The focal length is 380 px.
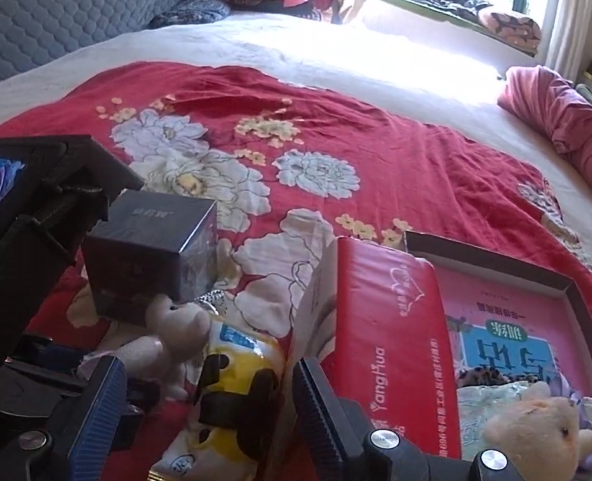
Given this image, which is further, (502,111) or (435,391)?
(502,111)

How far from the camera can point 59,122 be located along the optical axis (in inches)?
17.36

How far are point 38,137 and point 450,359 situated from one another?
200mm

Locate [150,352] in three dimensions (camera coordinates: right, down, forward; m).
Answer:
(-0.075, 0.058, 0.183)

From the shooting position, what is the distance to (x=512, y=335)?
0.299 meters

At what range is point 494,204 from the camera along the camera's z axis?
1.494 ft

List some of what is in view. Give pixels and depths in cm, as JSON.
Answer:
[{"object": "bear", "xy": [171, 337], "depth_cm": 19.4}, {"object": "red carton", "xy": [388, 337], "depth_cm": 16.8}, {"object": "dark box", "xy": [152, 250], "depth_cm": 21.6}, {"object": "yellow snack bag", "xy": [220, 399], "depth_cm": 16.8}]

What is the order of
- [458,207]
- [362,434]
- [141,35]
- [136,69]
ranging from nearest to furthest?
1. [362,434]
2. [458,207]
3. [136,69]
4. [141,35]

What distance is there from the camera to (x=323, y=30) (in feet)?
4.511

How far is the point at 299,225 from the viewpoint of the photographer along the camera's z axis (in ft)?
1.145

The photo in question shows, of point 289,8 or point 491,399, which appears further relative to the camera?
point 289,8

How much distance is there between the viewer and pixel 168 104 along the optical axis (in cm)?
54.1

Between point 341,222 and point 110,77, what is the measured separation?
48.7 cm

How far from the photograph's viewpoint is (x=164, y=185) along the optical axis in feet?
1.215

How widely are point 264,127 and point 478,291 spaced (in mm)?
351

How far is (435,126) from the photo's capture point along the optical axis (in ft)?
2.121

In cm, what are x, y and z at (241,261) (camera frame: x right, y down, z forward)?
(-4.3, 1.7, 30.7)

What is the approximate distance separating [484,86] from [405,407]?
1456mm
